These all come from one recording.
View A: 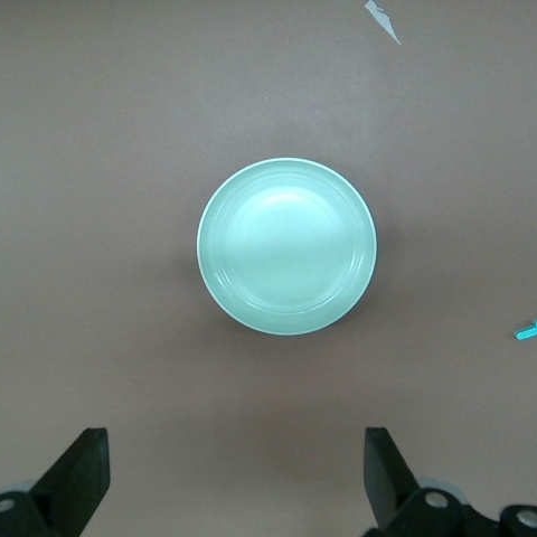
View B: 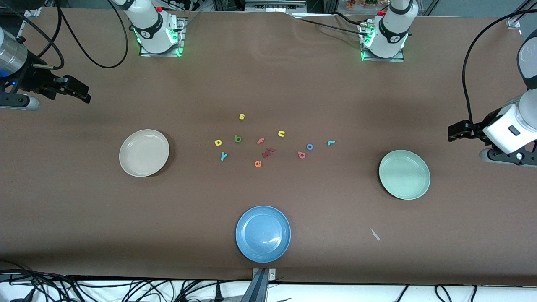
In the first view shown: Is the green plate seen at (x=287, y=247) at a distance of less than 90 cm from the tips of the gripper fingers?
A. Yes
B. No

A

